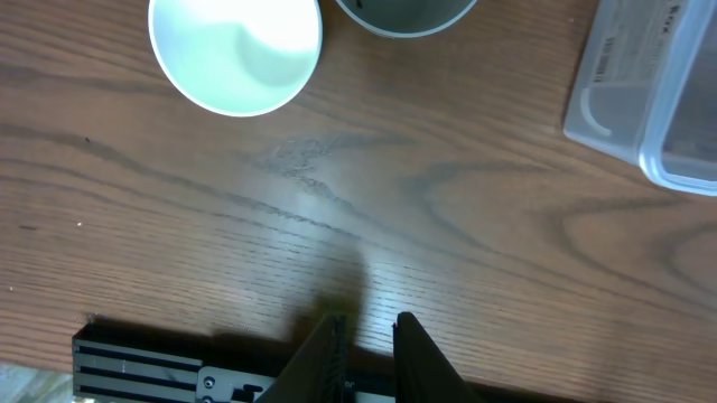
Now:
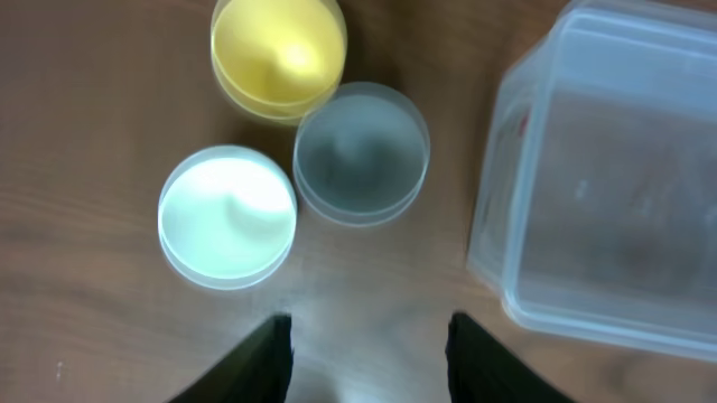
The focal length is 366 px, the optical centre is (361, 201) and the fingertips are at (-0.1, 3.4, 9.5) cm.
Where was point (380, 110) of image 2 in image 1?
out of view
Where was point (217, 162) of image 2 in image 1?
out of view
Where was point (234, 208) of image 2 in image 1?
[246, 43]
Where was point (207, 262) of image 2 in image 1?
[210, 95]
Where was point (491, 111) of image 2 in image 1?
out of view
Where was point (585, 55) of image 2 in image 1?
out of view
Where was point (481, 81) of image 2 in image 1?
out of view
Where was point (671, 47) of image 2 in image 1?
out of view
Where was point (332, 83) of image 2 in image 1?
out of view
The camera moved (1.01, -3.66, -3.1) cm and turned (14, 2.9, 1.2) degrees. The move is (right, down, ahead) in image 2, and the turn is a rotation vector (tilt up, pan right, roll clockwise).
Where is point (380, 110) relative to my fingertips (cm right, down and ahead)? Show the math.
In image 1: out of view, so can't triangulate
Depth ≈ 24.0 cm
Right of the camera = (x - centre x) × depth / focal length = (380 - 361) × 24.0 / 366 = 1.2 cm
Down from the camera = (y - centre y) × depth / focal length = (110 - 201) × 24.0 / 366 = -6.0 cm
From the fingertips = (right, down, depth) - fingertips = (1.2, -6.0, 24.0) - (-0.1, 3.4, 9.5) = (1.3, -9.4, 14.5) cm
Is that point where the fingertips would close? no
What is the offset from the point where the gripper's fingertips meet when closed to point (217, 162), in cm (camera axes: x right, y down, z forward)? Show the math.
In image 1: out of view, so can't triangulate
Depth ≈ 21.4 cm
Right of the camera = (x - centre x) × depth / focal length = (217 - 361) × 21.4 / 366 = -8.4 cm
Down from the camera = (y - centre y) × depth / focal length = (162 - 201) × 21.4 / 366 = -2.3 cm
From the fingertips = (right, down, depth) - fingertips = (-8.4, -2.3, 21.4) - (-0.1, 3.4, 9.5) = (-8.3, -5.7, 11.9) cm
Is that point where the fingertips would close? no
